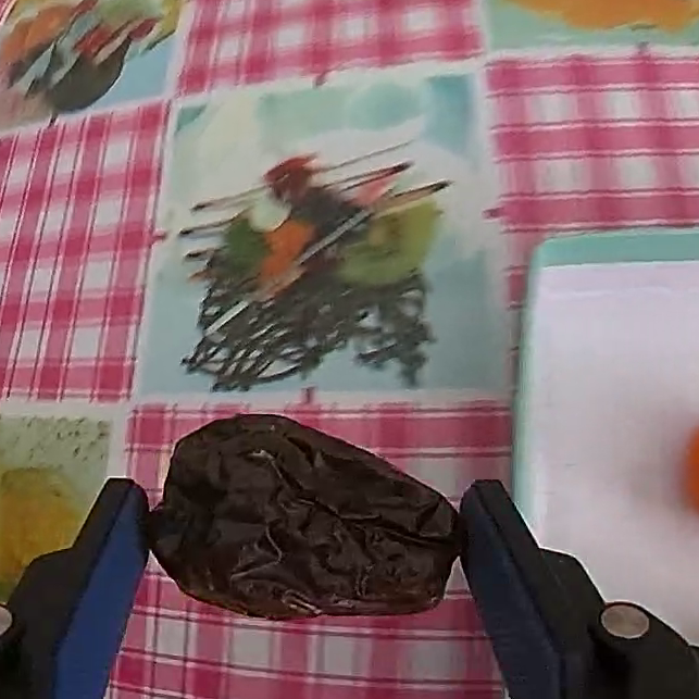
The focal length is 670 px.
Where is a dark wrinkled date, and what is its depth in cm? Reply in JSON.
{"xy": [274, 519], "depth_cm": 10.4}
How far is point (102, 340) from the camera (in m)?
0.23
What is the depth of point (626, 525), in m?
0.16
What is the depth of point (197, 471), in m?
0.11
